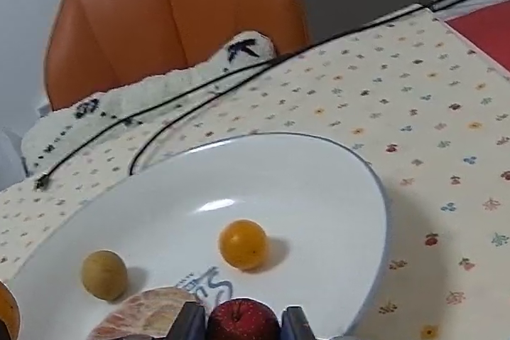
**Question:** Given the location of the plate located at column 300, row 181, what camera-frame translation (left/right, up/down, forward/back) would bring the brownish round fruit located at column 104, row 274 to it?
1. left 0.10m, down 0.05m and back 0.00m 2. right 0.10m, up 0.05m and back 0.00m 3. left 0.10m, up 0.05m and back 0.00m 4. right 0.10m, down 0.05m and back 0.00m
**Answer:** 2

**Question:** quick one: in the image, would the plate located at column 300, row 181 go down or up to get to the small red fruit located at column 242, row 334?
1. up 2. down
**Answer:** 2

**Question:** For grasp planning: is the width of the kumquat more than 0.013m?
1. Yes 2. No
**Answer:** 1

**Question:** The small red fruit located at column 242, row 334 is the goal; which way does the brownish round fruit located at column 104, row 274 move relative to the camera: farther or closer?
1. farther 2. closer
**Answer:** 2

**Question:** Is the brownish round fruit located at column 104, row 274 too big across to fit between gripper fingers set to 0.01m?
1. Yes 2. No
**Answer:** 1

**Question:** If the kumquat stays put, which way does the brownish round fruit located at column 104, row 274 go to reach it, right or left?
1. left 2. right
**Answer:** 2

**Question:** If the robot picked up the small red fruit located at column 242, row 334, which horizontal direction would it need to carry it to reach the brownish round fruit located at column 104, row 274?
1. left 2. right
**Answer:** 1

